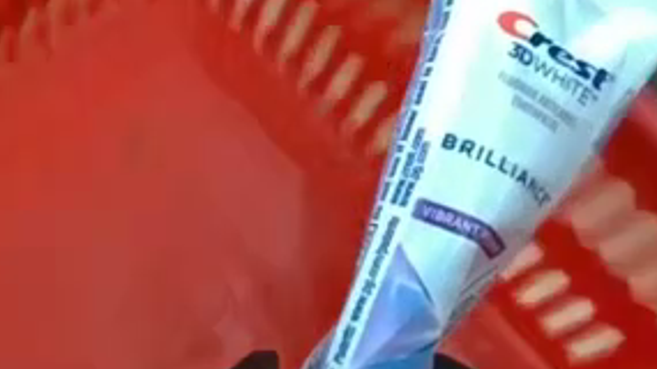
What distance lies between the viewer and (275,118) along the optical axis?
167 mm

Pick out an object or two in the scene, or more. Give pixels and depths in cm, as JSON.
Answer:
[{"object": "white Crest toothpaste tube", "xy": [496, 187], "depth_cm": 8.9}]

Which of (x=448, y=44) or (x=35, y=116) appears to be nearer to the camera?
(x=448, y=44)

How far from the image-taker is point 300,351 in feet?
0.474

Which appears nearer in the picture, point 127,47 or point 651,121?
point 651,121

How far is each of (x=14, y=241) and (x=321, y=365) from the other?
84 millimetres

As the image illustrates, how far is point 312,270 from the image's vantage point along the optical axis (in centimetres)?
15.3

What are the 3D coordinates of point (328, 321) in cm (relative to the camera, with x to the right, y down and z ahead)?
(0.0, 2.8, 14.8)

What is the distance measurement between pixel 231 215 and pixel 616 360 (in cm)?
7.9

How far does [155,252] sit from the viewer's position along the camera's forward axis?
151 mm

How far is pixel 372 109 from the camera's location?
0.164 m

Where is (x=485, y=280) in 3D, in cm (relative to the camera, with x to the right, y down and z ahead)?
(1.9, 1.2, 9.3)

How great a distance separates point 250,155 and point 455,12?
80mm

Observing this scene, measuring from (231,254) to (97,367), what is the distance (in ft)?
0.115

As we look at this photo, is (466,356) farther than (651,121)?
Yes

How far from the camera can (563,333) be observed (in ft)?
0.458

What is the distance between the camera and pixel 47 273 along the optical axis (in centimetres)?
14.5

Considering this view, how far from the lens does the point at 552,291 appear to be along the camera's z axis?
14.0 centimetres
